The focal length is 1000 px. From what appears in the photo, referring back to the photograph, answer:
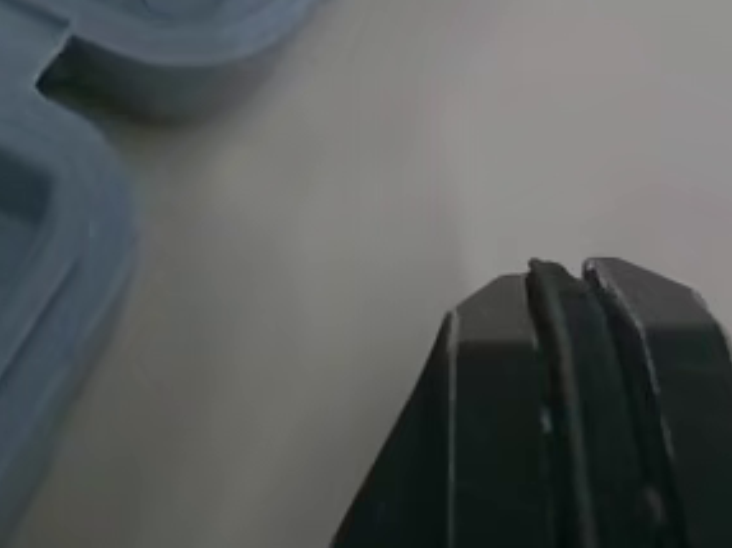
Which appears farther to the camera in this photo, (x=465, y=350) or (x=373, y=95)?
(x=373, y=95)

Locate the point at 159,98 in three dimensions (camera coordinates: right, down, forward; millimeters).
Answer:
(-22, -19, 109)

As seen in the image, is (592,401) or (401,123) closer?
(592,401)

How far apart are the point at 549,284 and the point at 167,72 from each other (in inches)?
1.85

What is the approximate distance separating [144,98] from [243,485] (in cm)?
4.2

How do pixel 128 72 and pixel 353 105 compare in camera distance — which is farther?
pixel 353 105

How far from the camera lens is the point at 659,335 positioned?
0.07m

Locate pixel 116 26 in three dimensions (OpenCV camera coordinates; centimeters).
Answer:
(-2.5, -2.5, 10.2)

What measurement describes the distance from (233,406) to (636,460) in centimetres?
5.5

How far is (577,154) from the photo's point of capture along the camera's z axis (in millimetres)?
127

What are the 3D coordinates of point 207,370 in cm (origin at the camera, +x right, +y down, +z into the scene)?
(-1.6, 1.0, 11.1)

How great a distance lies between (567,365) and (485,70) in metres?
0.07

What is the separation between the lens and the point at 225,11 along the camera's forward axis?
0.11 metres

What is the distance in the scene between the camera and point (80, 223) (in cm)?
9.4

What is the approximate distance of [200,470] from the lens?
107mm

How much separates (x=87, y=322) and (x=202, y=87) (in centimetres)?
2.9

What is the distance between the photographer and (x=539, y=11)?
0.13 metres

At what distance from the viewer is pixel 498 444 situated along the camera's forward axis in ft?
0.21

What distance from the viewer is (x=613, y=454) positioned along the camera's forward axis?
64mm

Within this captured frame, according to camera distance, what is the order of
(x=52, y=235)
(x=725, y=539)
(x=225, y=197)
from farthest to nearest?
(x=225, y=197) → (x=52, y=235) → (x=725, y=539)

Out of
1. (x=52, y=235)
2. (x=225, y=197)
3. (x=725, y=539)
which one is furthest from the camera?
(x=225, y=197)

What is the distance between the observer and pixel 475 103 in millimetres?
127
